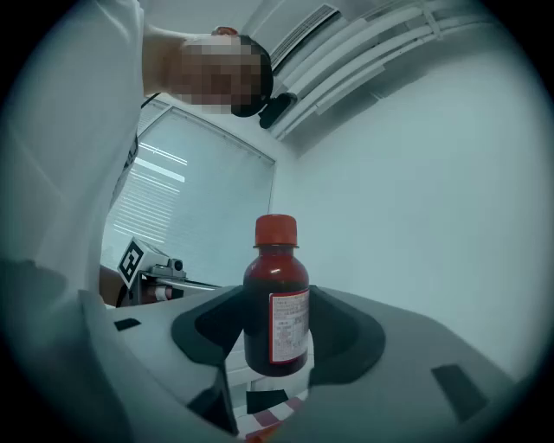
Operator: Please determine how far apart the bottle located at (275, 298) and the point at (351, 211) are. Use centimetres. Tell me briefly.
Robot: It comes to 72.9 cm.
Operator: Is the point at (385, 195) farther from the camera than the bottle located at (275, 298), or is it the other way around? Tell me briefly.
Robot: The point at (385, 195) is further away.
Operator: Which one is closer up, the point at (304, 333) or the point at (398, 232)? Tell me briefly.
Robot: The point at (304, 333) is closer to the camera.
Operator: Is the point at (351, 211) more remote from the camera than the point at (304, 245)? Return a boolean.
Robot: False
